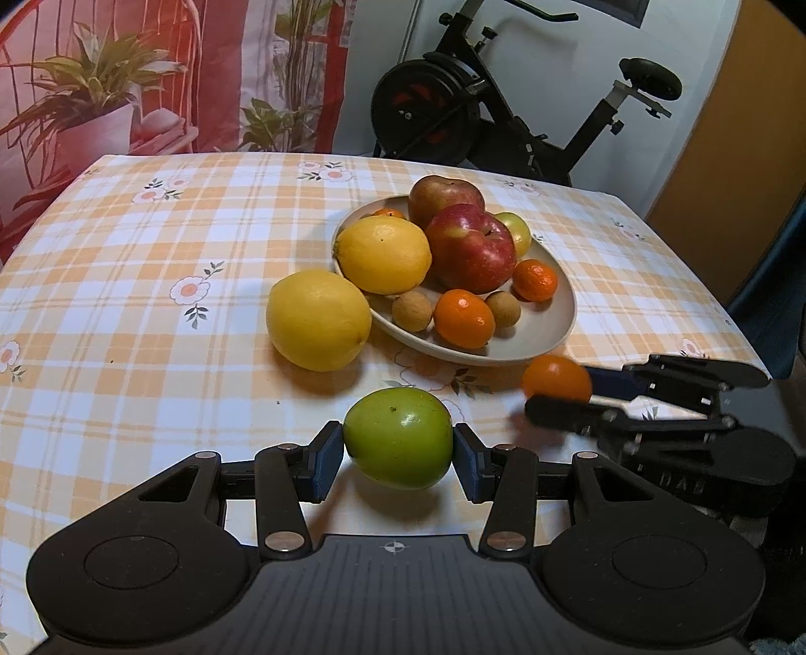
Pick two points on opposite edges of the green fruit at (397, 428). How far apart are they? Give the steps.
Actual span ≈ 3.9 cm
Edges: (397, 386), (397, 487)
Span in the image = 487 − 386 = 101 px
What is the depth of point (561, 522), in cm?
18.0
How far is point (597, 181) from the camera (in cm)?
123.1
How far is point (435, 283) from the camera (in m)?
0.28
